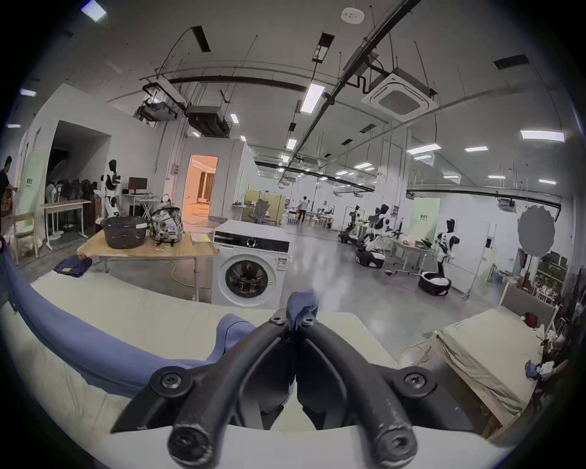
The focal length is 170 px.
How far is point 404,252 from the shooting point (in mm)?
4596

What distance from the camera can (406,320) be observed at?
71.56 inches

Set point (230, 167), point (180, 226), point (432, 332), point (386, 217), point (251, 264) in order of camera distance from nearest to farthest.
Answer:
point (180, 226) < point (251, 264) < point (432, 332) < point (386, 217) < point (230, 167)

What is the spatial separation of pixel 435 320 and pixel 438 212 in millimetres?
2899

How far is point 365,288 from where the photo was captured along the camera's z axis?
277.4 centimetres

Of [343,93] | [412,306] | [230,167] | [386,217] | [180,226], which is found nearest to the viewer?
[180,226]

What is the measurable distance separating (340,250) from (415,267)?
95.29 inches

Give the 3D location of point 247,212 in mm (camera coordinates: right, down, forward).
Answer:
(-1740, -842, 6398)

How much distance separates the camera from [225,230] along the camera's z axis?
125.1 cm

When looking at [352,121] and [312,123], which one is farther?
[352,121]

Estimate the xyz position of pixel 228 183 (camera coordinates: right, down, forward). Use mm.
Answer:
(-2273, -1813, 5712)

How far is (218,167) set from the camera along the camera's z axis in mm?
5543

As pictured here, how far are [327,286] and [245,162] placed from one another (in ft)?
18.798

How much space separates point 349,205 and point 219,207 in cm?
523.6

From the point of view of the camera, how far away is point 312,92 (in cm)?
269.5

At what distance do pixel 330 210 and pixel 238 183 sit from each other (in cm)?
399.9

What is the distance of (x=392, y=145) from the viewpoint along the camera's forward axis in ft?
18.050

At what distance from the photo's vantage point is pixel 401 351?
1.275 meters

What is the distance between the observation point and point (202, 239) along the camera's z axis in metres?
1.256

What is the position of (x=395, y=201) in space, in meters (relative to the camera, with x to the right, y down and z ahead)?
(3.901, -1.240, 5.804)

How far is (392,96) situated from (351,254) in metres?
4.169

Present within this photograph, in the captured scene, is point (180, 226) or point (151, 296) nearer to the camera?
point (151, 296)
